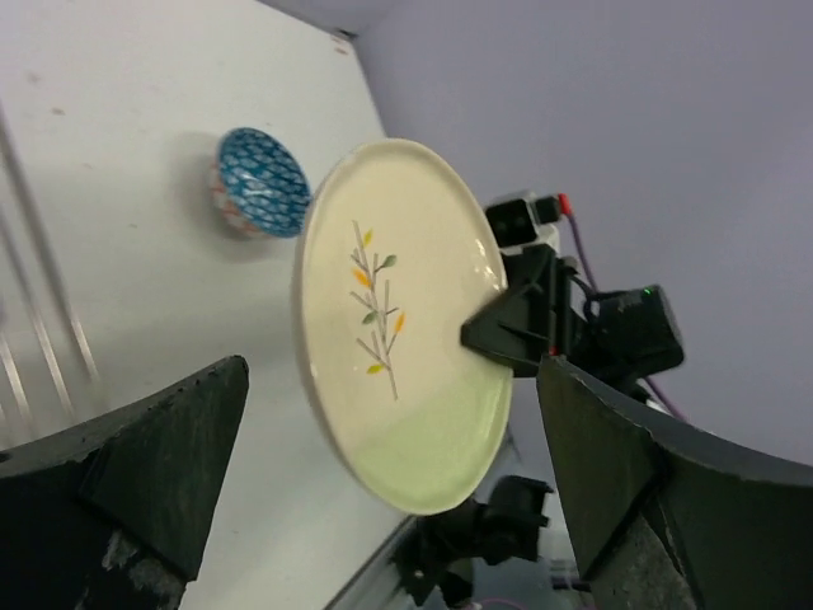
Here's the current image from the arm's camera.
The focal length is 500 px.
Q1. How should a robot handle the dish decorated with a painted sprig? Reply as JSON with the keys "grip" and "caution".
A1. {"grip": "hold firmly but gently by the rim", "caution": "avoid knocking it or dropping it, as it may chip or break"}

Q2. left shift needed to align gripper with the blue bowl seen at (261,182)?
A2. yep

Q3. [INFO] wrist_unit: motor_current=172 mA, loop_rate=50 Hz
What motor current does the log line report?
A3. The log line reports a motor current of 172 mA.

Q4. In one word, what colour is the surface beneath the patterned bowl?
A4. White

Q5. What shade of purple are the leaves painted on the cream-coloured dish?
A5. They're not purple; they're yellow, orange and green.

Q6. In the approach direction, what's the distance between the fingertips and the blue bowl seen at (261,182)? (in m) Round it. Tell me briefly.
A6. 0.38 metres forward.

